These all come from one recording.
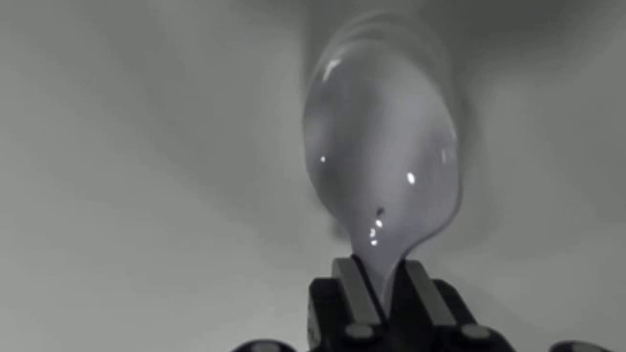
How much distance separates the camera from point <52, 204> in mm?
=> 176 mm.
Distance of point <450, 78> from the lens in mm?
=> 162 mm.
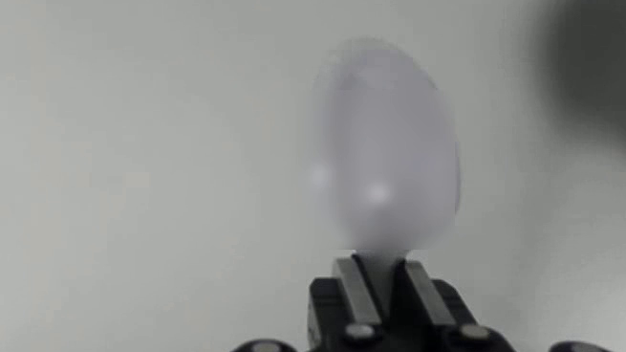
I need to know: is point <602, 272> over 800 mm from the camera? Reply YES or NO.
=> NO.
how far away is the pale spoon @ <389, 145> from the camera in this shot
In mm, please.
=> 171 mm.
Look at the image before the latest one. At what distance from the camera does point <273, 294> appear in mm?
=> 185 mm.
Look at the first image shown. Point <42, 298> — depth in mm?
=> 188 mm.
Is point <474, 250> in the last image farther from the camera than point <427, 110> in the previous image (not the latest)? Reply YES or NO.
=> YES.
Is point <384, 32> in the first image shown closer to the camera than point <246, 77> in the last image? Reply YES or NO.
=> YES.
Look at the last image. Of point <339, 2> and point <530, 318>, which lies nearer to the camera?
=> Point <339, 2>.
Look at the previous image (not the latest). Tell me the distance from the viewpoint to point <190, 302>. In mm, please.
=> 187 mm.
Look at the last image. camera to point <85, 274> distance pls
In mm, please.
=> 286 mm.
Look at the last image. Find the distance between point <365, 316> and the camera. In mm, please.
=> 135 mm.
